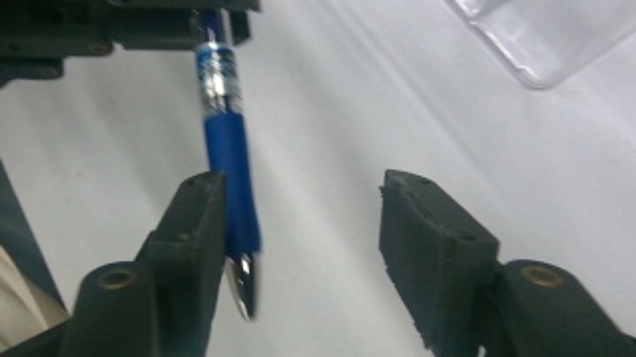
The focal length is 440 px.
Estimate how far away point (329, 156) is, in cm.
19.6
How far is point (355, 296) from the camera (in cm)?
18.4
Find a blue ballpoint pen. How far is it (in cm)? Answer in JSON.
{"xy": [216, 54], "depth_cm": 12.6}
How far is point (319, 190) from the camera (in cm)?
19.4
